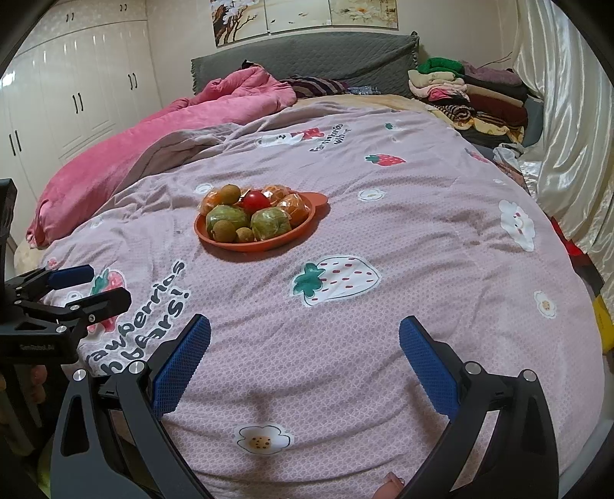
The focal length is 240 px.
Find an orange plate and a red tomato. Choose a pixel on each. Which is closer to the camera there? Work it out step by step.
Orange plate: pixel (286, 240), depth ~ 23.8 cm
Red tomato: pixel (255, 202), depth ~ 26.4 cm
Compare the depths: 23.8 < 26.4
Answer: orange plate
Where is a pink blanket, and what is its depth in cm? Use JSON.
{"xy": [134, 154], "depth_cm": 42.4}
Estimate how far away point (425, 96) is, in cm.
120.3
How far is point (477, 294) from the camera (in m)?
0.173
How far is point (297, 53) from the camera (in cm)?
149.6
